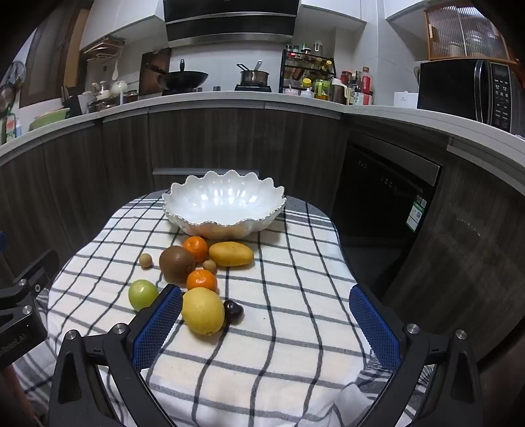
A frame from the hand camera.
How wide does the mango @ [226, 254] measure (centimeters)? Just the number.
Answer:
4
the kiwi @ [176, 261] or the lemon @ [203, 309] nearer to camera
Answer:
lemon
